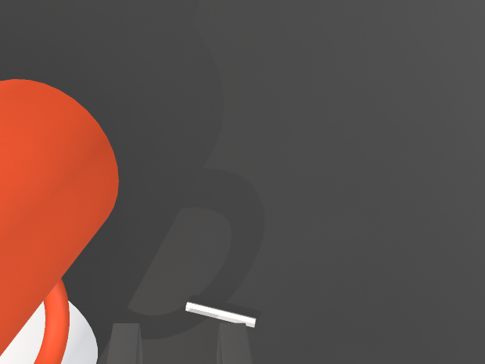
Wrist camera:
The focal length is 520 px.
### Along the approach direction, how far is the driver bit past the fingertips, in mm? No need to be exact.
66

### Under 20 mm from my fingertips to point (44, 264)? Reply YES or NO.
NO.

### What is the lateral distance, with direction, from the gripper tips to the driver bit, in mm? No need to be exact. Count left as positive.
-17

